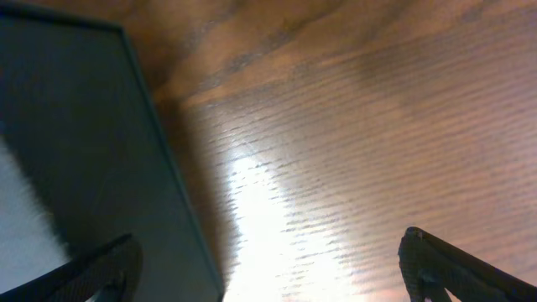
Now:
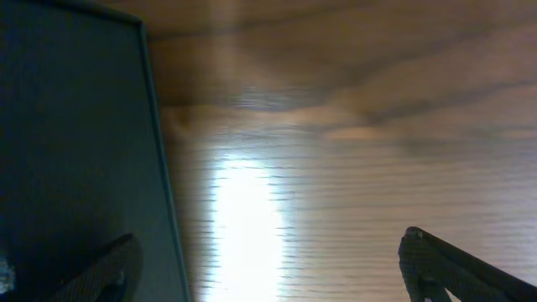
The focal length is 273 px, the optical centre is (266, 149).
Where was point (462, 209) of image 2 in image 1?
[314, 140]
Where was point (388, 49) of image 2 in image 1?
[192, 20]
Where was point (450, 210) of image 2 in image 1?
[304, 143]
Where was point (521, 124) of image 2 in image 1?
[328, 51]
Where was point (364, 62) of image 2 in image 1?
[178, 37]
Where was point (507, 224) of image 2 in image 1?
[359, 143]
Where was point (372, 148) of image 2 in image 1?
[216, 107]
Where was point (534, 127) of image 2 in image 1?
[340, 50]
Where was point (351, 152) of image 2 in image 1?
[200, 115]
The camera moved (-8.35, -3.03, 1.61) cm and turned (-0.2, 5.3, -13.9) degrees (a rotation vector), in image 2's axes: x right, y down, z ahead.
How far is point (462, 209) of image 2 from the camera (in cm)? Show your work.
Same point in image 1: (314, 140)
Lens distortion: small
Corrected for the turn = (314, 140) rotated by (0.2, -5.3, 13.9) degrees = (289, 148)
Disparity in x = 289 - 462 = -173 px
Pixels from centre = 289 - 266 = 23 px
Depth = (focal length * move right - pixels from centre * move ahead) / disparity = (273 * (-8.35) - 23 * 1.61) / (-173) = (-2279.55 - 37.03) / (-173) = -2316.58 / (-173) = 13.4 cm
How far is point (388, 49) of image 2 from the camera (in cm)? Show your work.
Same point in image 1: (192, 20)
Lens distortion: small
Corrected for the turn = (192, 20) rotated by (0.2, -5.3, 13.9) degrees = (199, -2)
Disparity in x = 199 - 388 = -189 px
Pixels from centre = 199 - 266 = -67 px
Depth = (focal length * move right - pixels from centre * move ahead) / disparity = (273 * (-8.35) - (-67) * 1.61) / (-189) = (-2279.55 - (-107.87)) / (-189) = -2171.68 / (-189) = 11.5 cm
